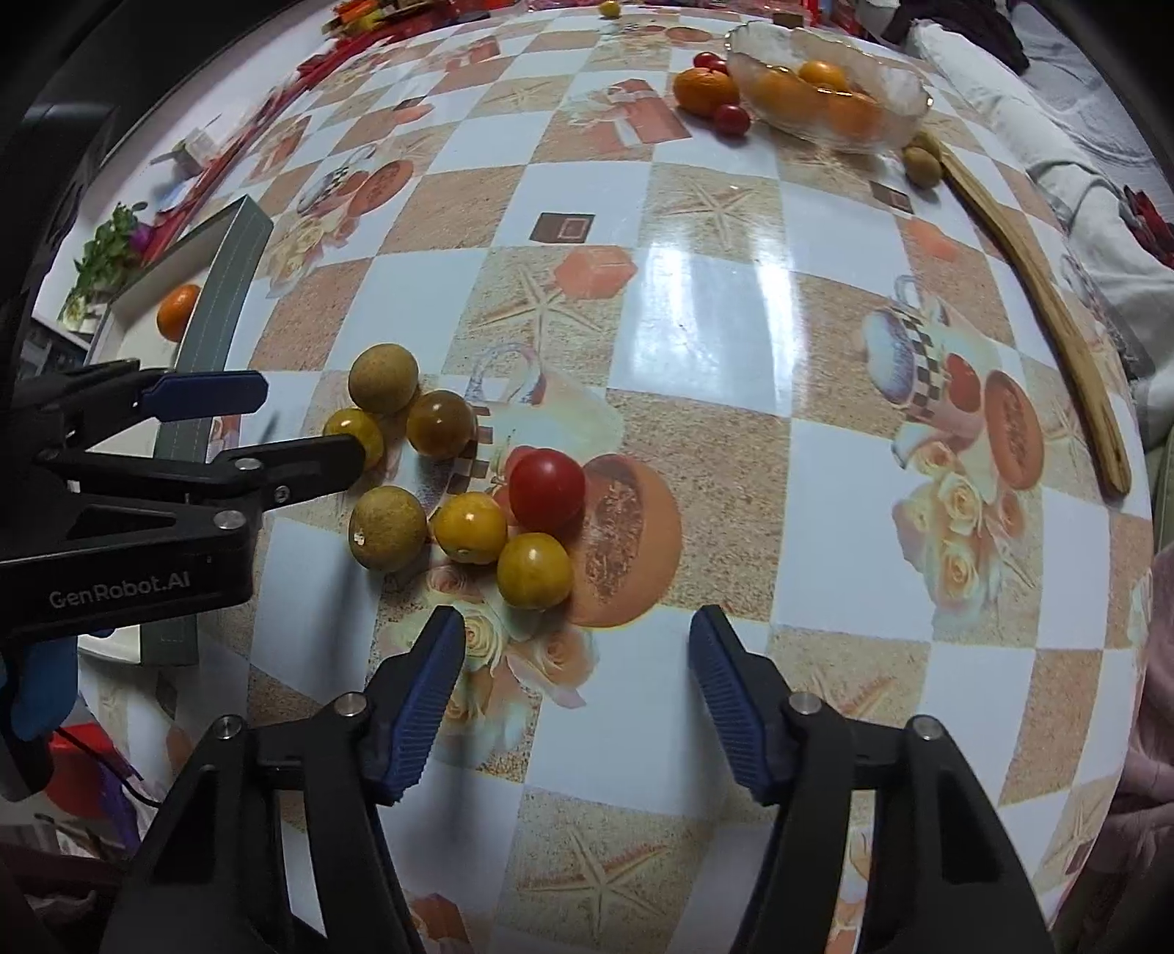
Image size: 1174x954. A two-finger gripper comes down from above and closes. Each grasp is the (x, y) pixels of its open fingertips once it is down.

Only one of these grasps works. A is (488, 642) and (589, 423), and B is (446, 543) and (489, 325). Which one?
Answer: A

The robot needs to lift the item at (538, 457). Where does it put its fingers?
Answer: [[467, 611], [572, 426]]

